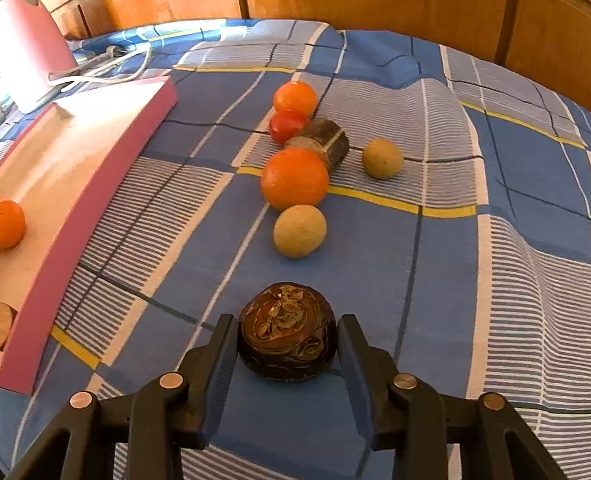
what's the real distance the surface at (199,458) to the surface at (124,212)
[a] 16 centimeters
[b] 44 centimeters
[c] 27 centimeters
[d] 71 centimeters
Answer: [a]
what's the real distance the surface at (149,192) to the surface at (402,67)
[a] 40 centimeters
[b] 27 centimeters
Answer: [b]
what's the real distance the surface at (481,189) to the surface at (65,189)
[a] 51 centimeters
[b] 32 centimeters
Answer: [b]
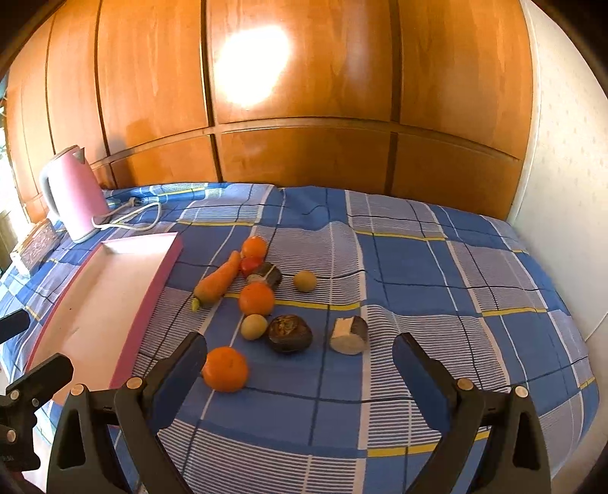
what's the real distance the surface at (466,182) to the surface at (167,180)
[a] 285 centimeters
[b] 117 centimeters
[c] 75 centimeters
[d] 183 centimeters
Answer: [c]
what's the real distance the surface at (138,218) to the surface at (337,307)
[a] 49 centimeters
[b] 28 centimeters
Answer: [a]
what's the real distance the surface at (495,299) to the surface at (285,392)
[a] 31 centimeters
[b] 53 centimeters
Answer: [a]
